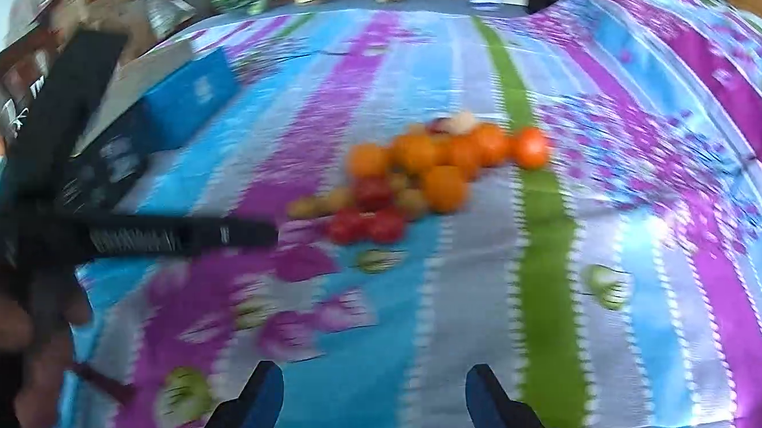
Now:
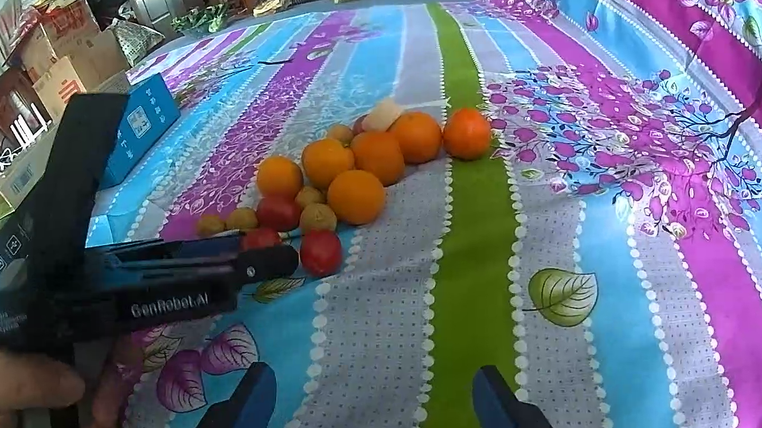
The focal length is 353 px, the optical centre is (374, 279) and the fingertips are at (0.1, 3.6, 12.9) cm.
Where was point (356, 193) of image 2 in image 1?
[446, 185]
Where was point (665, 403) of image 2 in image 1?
[681, 374]
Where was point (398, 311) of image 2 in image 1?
[488, 286]
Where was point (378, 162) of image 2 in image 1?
[461, 161]
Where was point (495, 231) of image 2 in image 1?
[556, 230]
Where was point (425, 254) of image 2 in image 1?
[508, 241]
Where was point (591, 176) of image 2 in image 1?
[627, 196]
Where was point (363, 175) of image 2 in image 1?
[453, 171]
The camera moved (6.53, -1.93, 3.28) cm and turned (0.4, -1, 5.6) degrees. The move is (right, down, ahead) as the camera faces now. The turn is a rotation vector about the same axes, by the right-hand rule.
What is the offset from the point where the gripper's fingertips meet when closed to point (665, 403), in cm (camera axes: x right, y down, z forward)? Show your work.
Match in image 1: (681, 374)
Lens distortion: too large to triangulate
Depth ≈ 12.6 cm
Right of the camera ≈ 14.9 cm
Down from the camera ≈ 6.4 cm
From the fingertips = (right, down, depth) − fingertips = (14.9, 6.4, 12.6) − (0.1, 3.6, 12.9) = (14.8, 2.8, -0.3) cm
Would closing now pinch that exact spot? no
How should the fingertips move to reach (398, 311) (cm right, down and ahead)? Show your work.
Match in image 1: (488, 286)
Lens distortion: small
With the camera's turn undone = (488, 286) rotated by (-0.4, 1, -5.6) degrees = (495, 277)
Shift in x = 495 − 398 = 97 px
Pixels from centre = 495 − 374 = 121 px
Depth = (focal length × move right − pixels from centre × move ahead) / shift = (353 × 6.53 − 121 × 3.28) / 97 = (2305.09 − 396.88) / 97 = 1908.21 / 97 = 19.7 cm
Right of the camera = (x − centre x) × depth / focal length = (398 − 374) × 19.7 / 353 = 1.3 cm
Down from the camera = (y − centre y) × depth / focal length = (311 − 279) × 19.7 / 353 = 1.8 cm
From the fingertips = (right, down, depth) − fingertips = (1.3, 1.8, 19.7) − (0.1, 3.6, 12.9) = (1.2, -1.8, 6.8) cm
Would closing now pinch that exact spot? no
